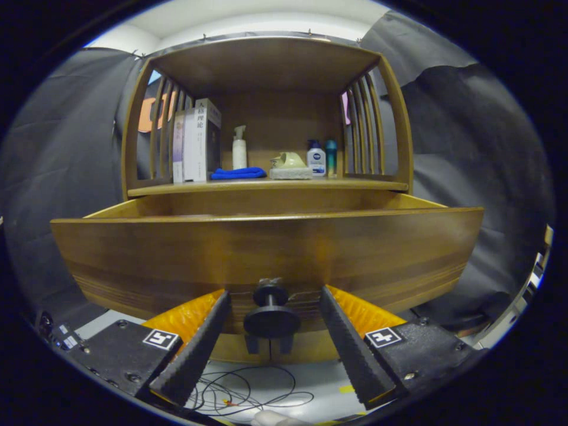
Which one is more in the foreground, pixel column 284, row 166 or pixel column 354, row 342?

Pixel column 354, row 342.

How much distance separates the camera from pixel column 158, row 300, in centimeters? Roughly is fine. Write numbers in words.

Thirteen centimetres.

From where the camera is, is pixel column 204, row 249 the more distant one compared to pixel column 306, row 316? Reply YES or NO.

NO.

